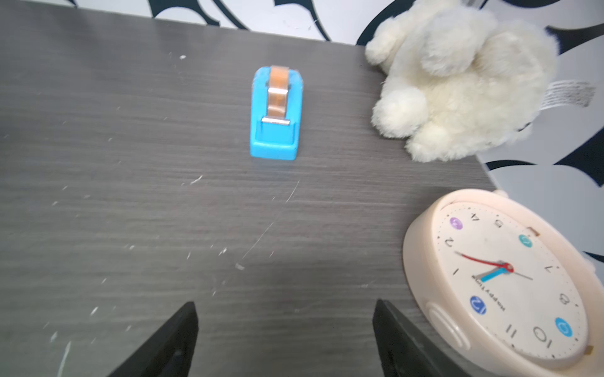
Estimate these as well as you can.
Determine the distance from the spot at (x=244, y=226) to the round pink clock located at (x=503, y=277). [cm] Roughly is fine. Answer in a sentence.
The distance from the spot at (x=244, y=226) to the round pink clock located at (x=503, y=277) is 19 centimeters.
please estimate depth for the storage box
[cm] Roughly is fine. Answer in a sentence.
I'd need a view that shows the storage box, and this one doesn't.
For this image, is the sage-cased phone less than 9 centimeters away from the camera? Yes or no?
I can't tell, because I don't see any sage-cased phone.
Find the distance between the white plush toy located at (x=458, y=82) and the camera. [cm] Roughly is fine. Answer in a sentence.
The distance from the camera to the white plush toy located at (x=458, y=82) is 20 centimeters.
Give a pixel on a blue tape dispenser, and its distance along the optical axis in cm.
(x=276, y=114), 22 centimeters
